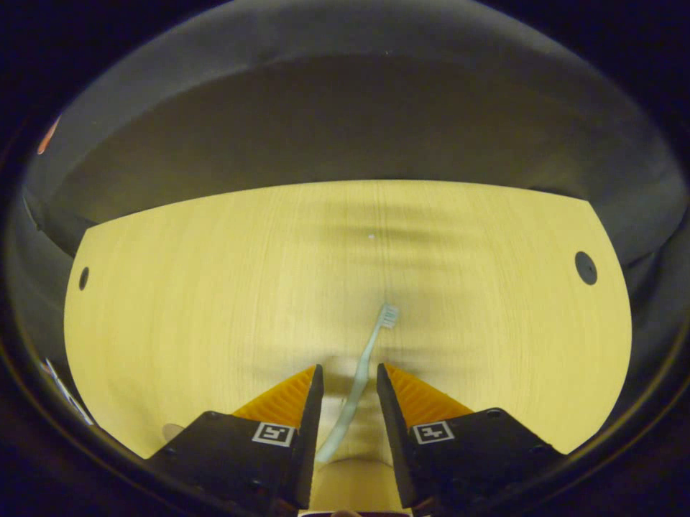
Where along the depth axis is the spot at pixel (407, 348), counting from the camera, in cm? The spot at pixel (407, 348) sits about 16.1 cm away.
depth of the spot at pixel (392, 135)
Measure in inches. It's 7.7 in away.
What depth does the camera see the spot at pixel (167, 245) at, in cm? Approximately 22.4 cm.
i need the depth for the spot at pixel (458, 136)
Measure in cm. It's 18.8 cm away.
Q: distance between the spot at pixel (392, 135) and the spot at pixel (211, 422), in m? Roughly 0.268 m in a straight line.
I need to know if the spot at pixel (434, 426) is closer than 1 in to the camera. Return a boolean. false
